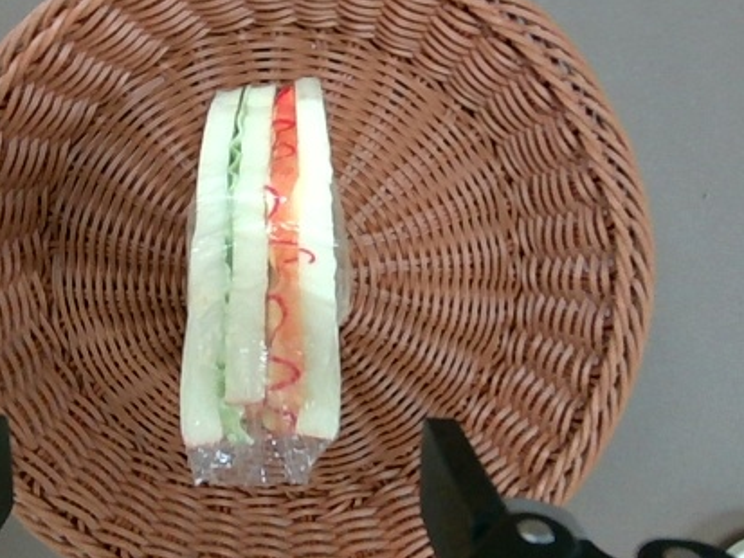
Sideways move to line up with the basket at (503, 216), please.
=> That's 11.7 cm right.
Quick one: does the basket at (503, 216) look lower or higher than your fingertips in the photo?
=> In the photo, the basket at (503, 216) appears higher than the fingertips.
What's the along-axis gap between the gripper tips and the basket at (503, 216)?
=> That'd be 15.6 cm.
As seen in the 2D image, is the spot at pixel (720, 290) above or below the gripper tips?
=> The spot at pixel (720, 290) appears above the gripper tips in the 2D image.
